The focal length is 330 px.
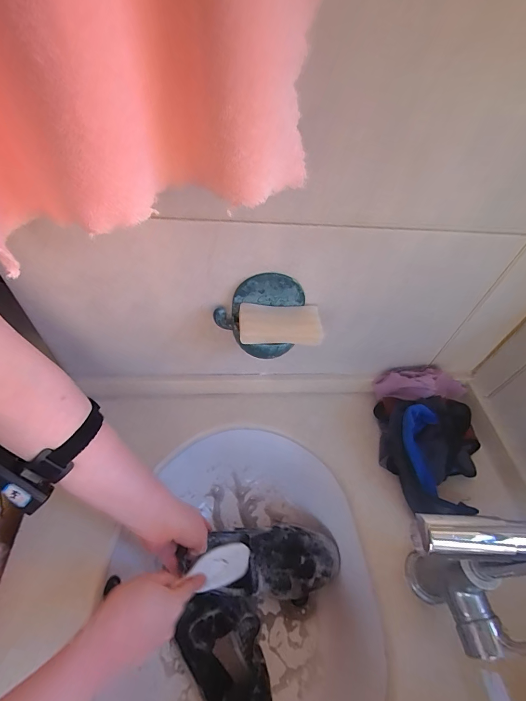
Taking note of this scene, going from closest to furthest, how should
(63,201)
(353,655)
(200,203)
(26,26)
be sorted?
1. (26,26)
2. (63,201)
3. (200,203)
4. (353,655)

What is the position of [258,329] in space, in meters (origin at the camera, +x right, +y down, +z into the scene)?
(-0.005, -0.025, 0.395)

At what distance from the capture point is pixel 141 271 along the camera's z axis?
0.382 meters

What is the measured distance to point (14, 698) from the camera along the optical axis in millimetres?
247

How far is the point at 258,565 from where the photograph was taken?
1.628ft

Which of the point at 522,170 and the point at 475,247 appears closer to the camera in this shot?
the point at 522,170

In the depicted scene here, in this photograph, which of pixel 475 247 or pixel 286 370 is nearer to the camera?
pixel 475 247

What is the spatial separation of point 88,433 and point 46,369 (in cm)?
8.2

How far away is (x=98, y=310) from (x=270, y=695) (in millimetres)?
559

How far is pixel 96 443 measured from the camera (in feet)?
1.195

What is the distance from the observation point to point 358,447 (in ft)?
1.727

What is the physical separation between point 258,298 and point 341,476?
297 millimetres

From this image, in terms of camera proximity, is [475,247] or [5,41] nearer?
[5,41]

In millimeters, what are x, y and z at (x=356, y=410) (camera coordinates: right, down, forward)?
(159, 102, 565)

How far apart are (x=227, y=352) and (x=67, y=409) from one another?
0.221 metres

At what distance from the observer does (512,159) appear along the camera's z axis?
0.308m

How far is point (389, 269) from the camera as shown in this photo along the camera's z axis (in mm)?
402

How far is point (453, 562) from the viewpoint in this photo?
0.358m

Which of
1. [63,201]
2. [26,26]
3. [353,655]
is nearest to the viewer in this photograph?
[26,26]

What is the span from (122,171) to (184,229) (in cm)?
15.6

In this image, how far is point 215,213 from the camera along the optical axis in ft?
1.073

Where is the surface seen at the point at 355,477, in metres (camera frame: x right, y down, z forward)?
(0.139, 0.191, 0.497)

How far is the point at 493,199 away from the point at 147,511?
1.663ft
